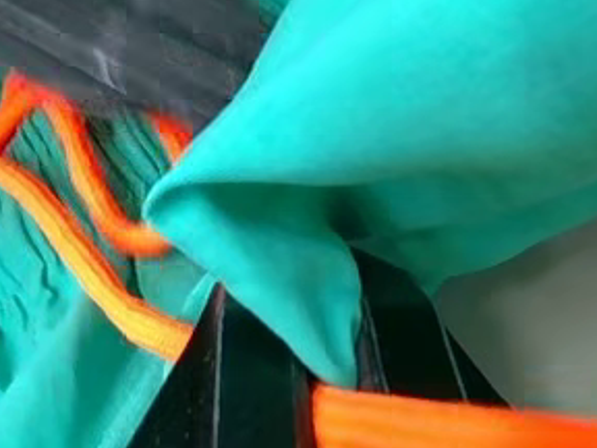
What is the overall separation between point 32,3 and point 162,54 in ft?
0.074

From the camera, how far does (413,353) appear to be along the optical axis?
0.068 meters

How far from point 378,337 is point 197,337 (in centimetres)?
1.5

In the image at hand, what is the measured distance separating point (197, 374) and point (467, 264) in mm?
42

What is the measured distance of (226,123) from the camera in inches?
2.89

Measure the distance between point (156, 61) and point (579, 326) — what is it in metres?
0.068

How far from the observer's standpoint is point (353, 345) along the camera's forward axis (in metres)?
0.069

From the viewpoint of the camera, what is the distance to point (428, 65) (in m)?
0.066

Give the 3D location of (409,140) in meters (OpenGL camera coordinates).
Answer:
(0.009, 0.007, -0.069)

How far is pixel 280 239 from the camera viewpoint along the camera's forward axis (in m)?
0.074

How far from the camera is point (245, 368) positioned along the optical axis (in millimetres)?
67

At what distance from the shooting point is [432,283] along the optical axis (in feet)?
0.324

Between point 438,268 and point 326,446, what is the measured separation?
0.124ft

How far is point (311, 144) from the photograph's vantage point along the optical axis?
7.0cm

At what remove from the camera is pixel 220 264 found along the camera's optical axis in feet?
0.235

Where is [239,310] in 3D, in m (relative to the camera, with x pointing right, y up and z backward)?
(-0.005, -0.007, -0.070)

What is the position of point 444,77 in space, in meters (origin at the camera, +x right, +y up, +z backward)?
(0.012, 0.012, -0.066)
